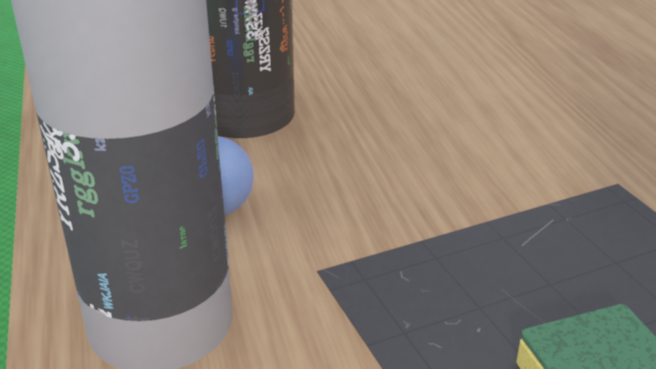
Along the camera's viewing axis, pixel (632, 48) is eighty-three centimetres out.
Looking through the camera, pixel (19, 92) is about two hundred sixty-eight centimetres away.
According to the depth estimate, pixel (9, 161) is two hundred thirty-four centimetres from the camera.
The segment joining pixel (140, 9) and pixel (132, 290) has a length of fifteen centimetres.
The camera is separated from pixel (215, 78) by sixty-five centimetres.
